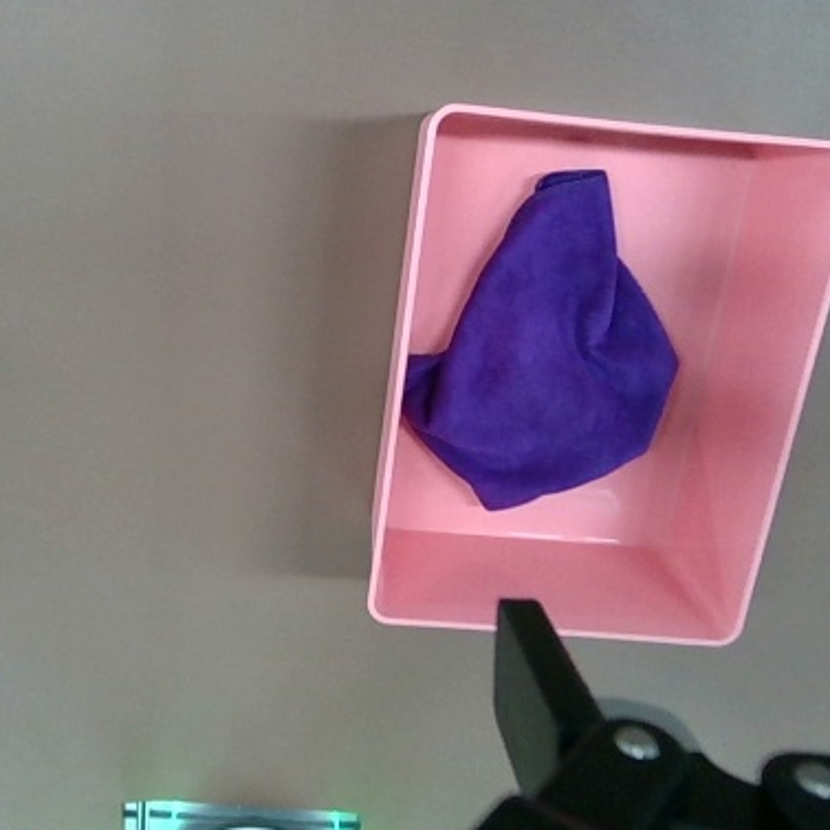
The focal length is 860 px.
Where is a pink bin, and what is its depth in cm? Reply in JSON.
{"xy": [732, 219], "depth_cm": 56.5}
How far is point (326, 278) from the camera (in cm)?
57.7
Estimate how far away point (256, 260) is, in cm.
57.3
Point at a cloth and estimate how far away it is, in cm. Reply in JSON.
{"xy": [547, 390], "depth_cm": 58.1}
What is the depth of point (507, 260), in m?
0.564
